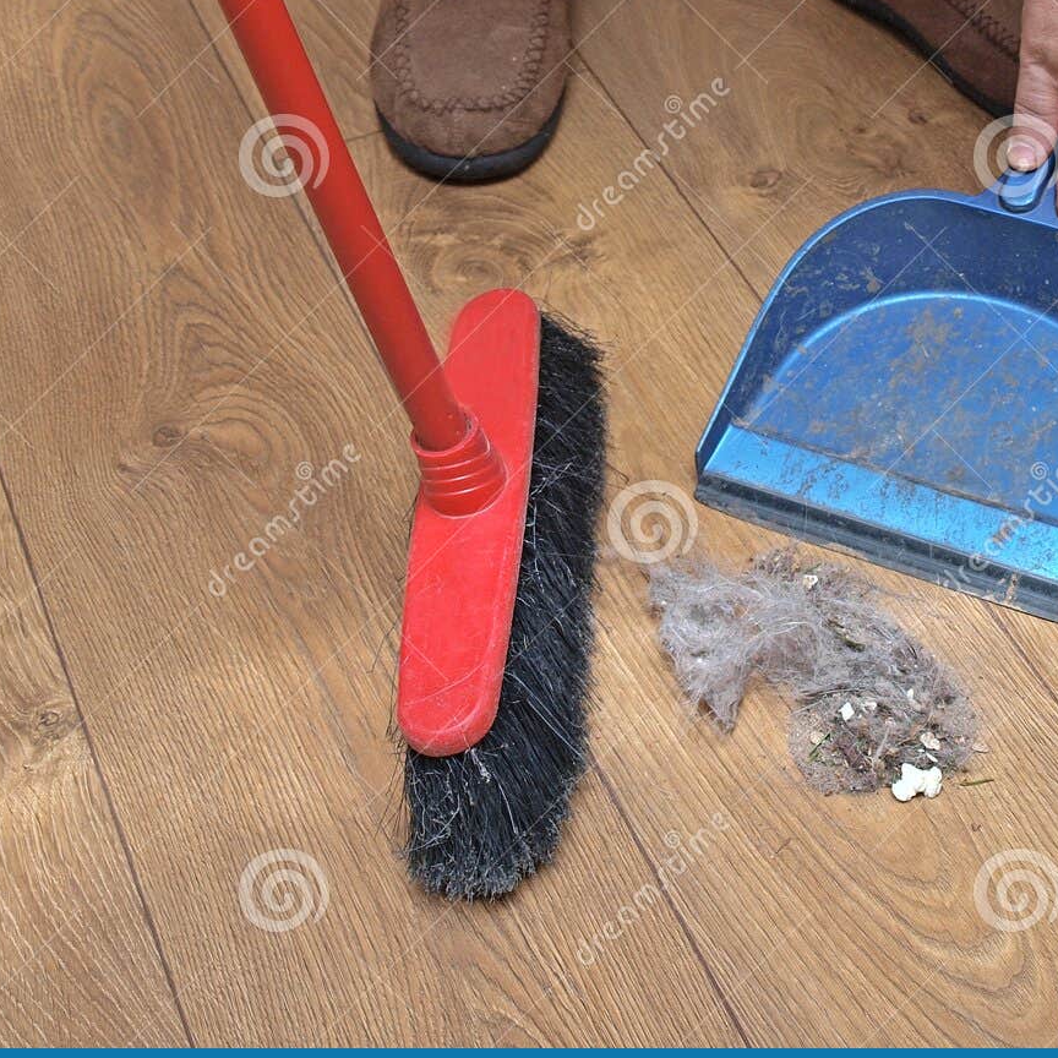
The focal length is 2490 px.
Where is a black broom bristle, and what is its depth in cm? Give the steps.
Location: (543, 665)
Endpoints: (476, 896), (594, 348)
Span in pixels = √((594 - 476)² + (896 - 348)²) = 561 px
Physical span ≈ 25.4 cm
Distance = focal length · physical span / span in pixels = 2490 · 25.4 / 561 = 112.7 cm
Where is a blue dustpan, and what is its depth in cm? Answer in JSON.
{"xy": [953, 397], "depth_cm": 121.8}
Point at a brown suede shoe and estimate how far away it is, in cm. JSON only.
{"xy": [956, 15], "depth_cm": 140.5}
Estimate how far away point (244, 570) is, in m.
1.208
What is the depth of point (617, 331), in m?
1.300
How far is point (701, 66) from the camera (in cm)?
143.4
